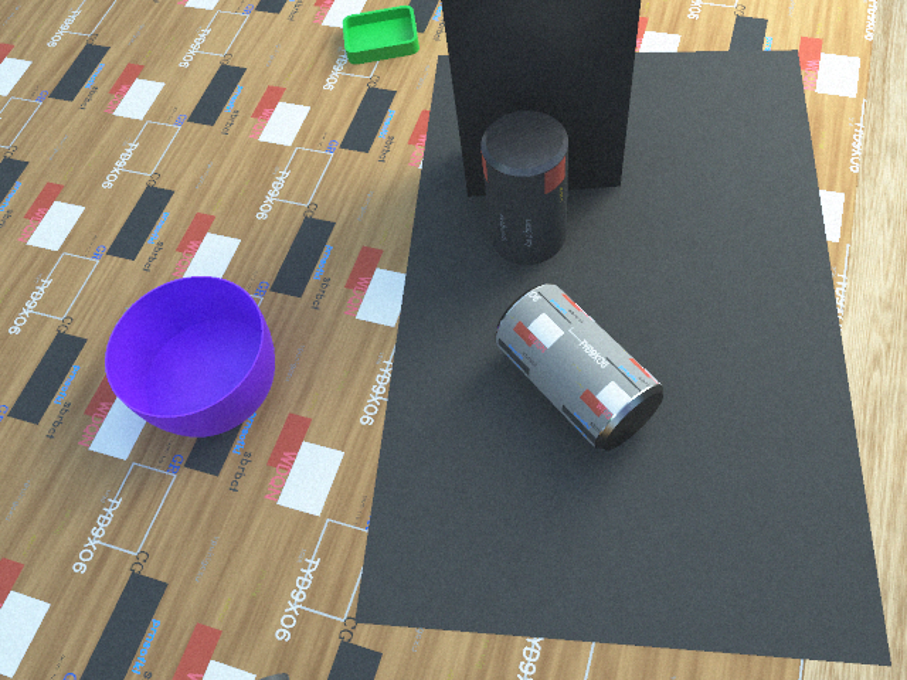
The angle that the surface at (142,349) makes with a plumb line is 11°.
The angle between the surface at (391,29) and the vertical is 90°.
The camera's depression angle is 60°.
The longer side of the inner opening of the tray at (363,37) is 6.9 centimeters.
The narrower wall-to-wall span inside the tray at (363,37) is 5.1 centimeters.
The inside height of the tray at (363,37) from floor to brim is 1.2 centimeters.
